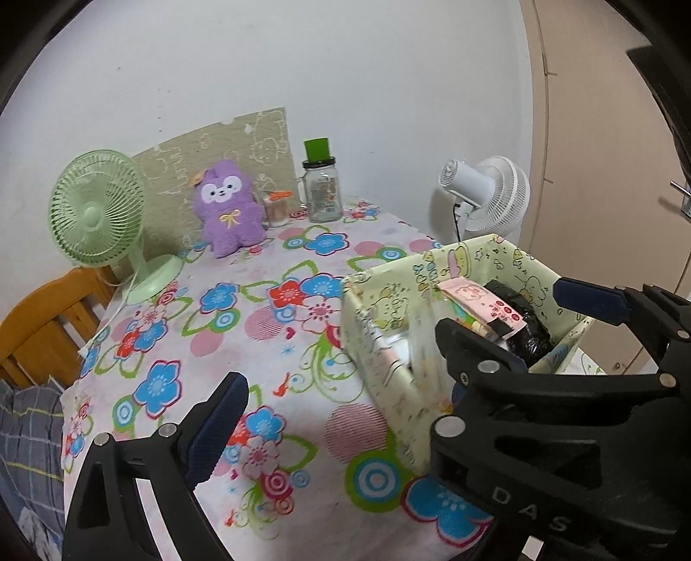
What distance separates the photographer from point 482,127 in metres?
0.735

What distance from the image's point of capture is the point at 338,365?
0.277m

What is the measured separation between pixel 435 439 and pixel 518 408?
27 millimetres

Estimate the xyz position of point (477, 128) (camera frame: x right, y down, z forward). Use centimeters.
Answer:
(46.9, -63.0, 73.1)

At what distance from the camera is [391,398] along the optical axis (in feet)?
0.554

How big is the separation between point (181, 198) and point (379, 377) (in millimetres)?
624

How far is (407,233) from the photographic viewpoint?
0.498 meters

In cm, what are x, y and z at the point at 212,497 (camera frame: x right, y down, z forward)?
(-12.2, 17.6, 16.7)

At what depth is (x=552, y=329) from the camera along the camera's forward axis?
214 mm

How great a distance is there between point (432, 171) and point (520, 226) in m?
0.657

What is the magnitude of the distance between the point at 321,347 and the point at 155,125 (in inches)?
24.42

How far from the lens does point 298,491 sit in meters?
0.176

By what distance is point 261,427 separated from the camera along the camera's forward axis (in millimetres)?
226

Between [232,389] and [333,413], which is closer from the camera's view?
[232,389]

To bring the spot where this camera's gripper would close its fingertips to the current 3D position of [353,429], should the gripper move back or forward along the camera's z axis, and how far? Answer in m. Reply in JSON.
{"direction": "forward", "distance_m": 0.089}

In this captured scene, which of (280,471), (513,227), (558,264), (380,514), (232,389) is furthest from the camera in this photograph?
(558,264)

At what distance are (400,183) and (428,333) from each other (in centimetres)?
67.7

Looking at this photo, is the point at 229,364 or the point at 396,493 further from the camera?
the point at 229,364

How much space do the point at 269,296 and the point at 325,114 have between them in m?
0.501

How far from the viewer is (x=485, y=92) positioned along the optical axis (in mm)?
649

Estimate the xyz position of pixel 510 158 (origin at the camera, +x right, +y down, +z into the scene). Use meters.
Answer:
(0.691, -0.613, 0.862)

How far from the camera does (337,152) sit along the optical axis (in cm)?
62.7

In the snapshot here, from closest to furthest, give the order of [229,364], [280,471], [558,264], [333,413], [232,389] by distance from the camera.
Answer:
[232,389]
[280,471]
[333,413]
[229,364]
[558,264]

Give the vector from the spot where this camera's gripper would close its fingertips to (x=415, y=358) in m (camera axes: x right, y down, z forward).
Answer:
(0.055, 0.012, 0.079)

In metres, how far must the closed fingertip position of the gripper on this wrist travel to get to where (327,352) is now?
0.166

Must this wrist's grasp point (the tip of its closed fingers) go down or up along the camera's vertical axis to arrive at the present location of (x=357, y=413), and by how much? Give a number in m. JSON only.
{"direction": "down", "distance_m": 0.069}

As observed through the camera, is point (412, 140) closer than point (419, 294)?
No
